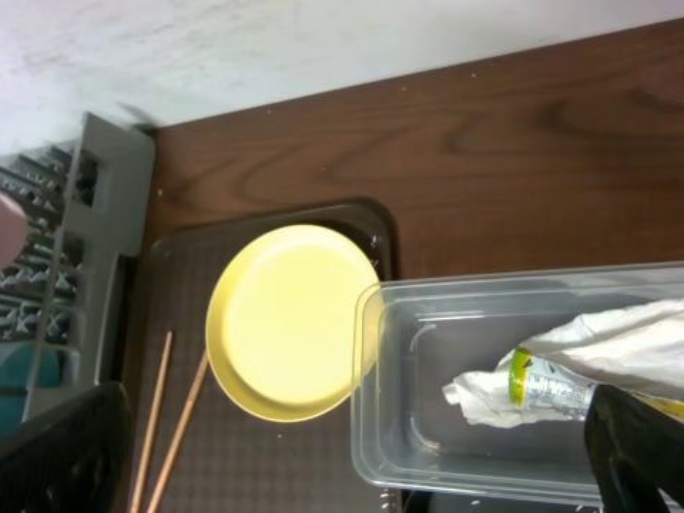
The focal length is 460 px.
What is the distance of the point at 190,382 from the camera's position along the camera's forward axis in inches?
18.79

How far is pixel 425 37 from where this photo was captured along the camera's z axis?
0.447m

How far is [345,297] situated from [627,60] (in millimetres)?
337

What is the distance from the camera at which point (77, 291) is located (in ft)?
1.577

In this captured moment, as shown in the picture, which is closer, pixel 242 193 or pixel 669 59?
pixel 669 59

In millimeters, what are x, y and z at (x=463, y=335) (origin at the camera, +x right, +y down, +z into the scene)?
(103, 67, 389)

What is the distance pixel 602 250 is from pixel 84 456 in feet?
1.287

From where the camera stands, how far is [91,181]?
51.1 centimetres

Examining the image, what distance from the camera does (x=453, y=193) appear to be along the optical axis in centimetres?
43.6

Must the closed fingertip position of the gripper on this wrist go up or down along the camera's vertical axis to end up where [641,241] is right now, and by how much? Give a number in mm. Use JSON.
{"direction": "up", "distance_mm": 47}

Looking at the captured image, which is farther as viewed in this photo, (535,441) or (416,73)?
(416,73)

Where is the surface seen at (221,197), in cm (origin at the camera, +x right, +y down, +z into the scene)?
(-13.9, -6.9, 53.8)

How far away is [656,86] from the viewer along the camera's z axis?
15.55 inches

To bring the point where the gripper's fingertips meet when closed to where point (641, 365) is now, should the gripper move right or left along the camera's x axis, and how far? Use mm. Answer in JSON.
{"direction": "right", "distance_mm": 208}

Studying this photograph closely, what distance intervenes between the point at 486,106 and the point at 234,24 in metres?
0.255

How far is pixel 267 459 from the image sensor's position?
423 mm

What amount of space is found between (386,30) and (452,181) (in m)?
0.158

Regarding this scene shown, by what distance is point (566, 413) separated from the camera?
32.9cm

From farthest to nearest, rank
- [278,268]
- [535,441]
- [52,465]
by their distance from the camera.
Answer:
[278,268] > [535,441] > [52,465]

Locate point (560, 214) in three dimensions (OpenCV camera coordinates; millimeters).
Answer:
(189, -36, 394)

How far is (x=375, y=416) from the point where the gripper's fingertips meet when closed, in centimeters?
22.1

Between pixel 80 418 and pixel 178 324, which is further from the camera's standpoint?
pixel 178 324

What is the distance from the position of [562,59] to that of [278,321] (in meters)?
0.373

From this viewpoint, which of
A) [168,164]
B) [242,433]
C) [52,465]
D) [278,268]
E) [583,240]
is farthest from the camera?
[168,164]

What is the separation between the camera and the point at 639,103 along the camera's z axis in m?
0.396

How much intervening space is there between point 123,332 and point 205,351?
0.115m

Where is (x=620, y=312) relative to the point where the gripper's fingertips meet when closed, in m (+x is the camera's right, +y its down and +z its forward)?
(0.200, 0.006, 0.233)
